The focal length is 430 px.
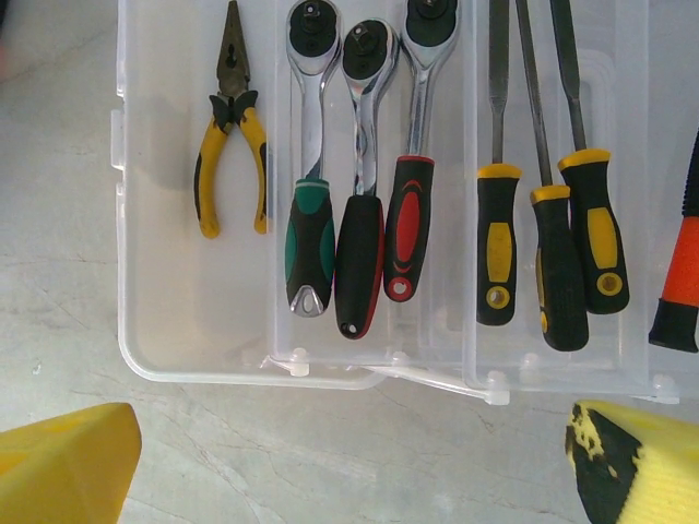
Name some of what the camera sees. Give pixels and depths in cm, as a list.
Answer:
- translucent case (165,296): 29.1 cm
- orange-and-black handle (683,274): 15.4 cm

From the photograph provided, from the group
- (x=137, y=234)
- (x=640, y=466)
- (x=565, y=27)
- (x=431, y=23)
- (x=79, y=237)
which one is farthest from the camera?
(x=79, y=237)

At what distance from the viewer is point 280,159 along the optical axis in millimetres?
291

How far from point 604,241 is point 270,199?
20.1 centimetres

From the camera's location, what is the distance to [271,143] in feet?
0.959

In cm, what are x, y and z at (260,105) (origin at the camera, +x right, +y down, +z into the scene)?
(-5.8, -10.9, 29.5)

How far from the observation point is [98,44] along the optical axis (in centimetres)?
31.8

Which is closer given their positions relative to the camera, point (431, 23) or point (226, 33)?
point (431, 23)

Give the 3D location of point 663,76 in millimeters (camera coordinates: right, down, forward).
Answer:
(199, -117, 266)

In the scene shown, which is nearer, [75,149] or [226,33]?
[226,33]

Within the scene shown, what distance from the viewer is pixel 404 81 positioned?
0.200 meters

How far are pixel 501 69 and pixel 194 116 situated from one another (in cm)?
21.6

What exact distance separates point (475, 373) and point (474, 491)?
0.162 m

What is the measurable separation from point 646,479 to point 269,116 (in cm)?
28.2

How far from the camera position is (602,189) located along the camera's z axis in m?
0.159

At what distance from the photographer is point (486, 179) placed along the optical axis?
0.163 metres

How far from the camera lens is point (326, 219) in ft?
0.676

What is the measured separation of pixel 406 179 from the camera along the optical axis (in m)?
0.197
